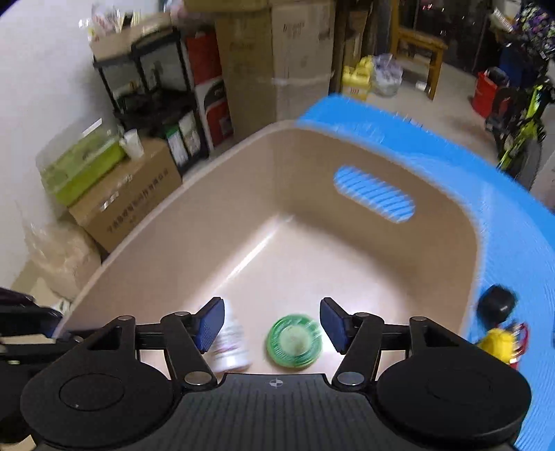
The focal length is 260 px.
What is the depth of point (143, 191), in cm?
76.3
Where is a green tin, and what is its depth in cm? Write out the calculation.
Location: (294, 340)
Edge pixels: (265, 341), (322, 341)
Span in pixels = 322 - 265 = 57 px
True span ≈ 4.9 cm
Depth = focal length * true span / span in pixels = 260 * 4.9 / 57 = 22.4 cm
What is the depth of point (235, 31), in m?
0.595
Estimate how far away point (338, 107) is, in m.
0.436
